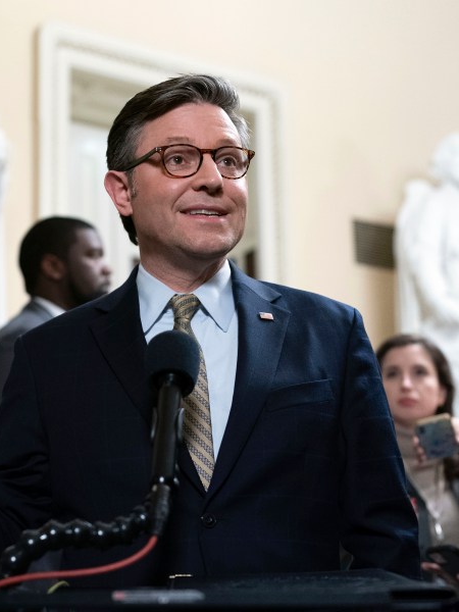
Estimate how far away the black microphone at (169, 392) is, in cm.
148.9
